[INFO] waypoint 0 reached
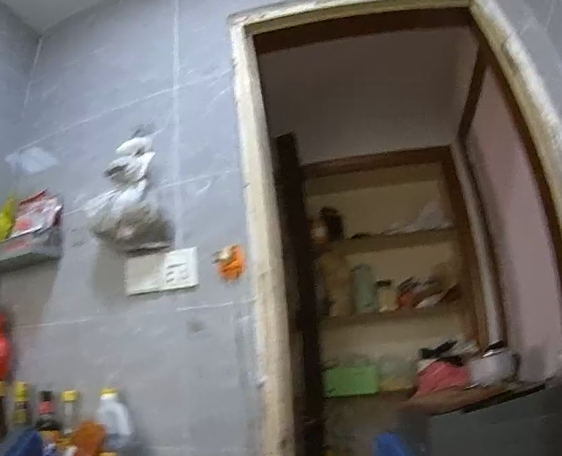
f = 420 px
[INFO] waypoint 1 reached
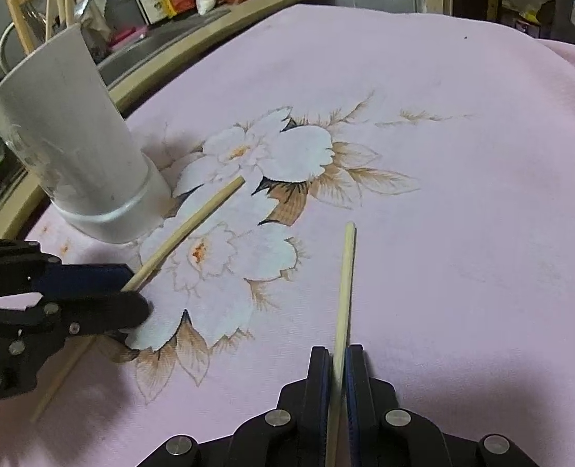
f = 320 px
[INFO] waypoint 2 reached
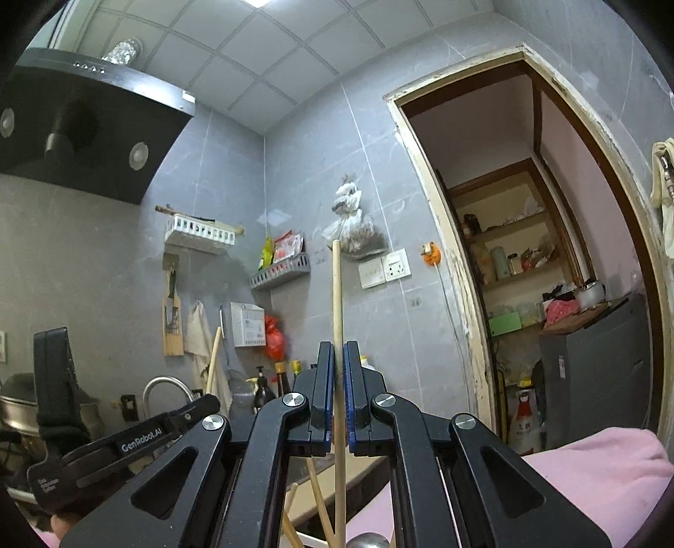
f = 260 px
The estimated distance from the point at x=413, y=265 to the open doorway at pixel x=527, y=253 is 1.5 meters.
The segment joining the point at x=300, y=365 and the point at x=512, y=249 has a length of 1.8 meters.
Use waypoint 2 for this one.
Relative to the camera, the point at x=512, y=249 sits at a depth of 1.7 meters.
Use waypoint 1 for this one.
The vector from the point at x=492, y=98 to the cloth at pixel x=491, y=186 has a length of 0.1 meters.
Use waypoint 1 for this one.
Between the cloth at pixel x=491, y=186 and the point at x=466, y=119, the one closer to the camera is the cloth at pixel x=491, y=186.
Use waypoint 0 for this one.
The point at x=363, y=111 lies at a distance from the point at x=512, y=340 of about 1.4 meters.
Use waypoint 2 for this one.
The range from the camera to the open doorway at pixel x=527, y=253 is 1.6 meters.
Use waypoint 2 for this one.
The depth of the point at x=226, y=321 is 0.9 meters.
